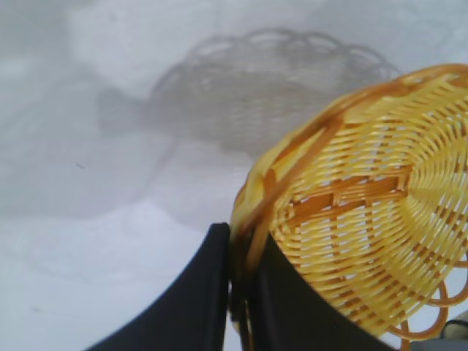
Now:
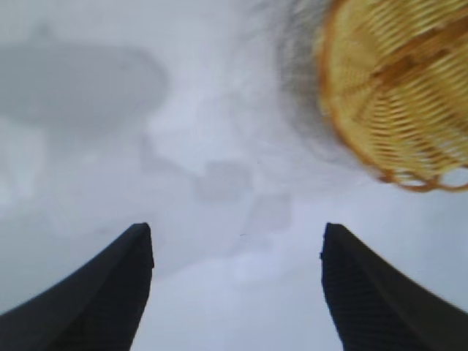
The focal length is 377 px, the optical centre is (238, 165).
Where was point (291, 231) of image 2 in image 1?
hidden
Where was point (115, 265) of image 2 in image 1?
on the gripper
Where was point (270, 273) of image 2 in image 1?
hidden
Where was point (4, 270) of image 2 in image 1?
out of view
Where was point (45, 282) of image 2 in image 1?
out of view
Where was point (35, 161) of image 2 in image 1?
out of view
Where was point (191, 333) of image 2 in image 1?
out of view
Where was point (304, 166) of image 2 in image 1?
hidden
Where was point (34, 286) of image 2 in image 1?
out of view
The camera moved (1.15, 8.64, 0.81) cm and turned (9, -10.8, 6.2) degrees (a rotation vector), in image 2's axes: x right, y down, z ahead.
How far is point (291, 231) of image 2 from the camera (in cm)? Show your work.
Match in image 1: hidden, so can't triangulate
Estimated depth ≈ 23.3 cm
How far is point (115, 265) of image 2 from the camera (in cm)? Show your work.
Match in image 1: it moves with the camera, so can't triangulate
Estimated depth ≈ 9.1 cm
